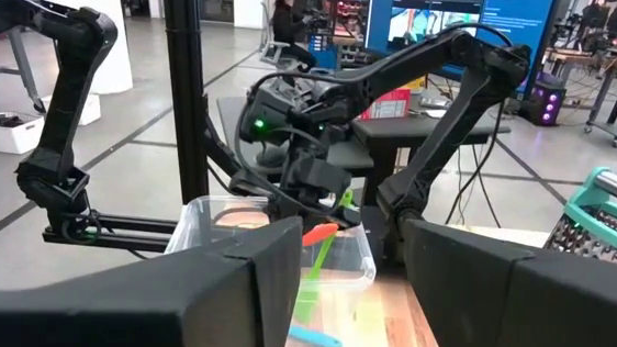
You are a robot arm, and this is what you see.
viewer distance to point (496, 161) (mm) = 3329
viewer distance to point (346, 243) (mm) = 508
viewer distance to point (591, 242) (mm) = 463
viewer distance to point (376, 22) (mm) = 1232
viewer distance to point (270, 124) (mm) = 474
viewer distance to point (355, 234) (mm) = 489
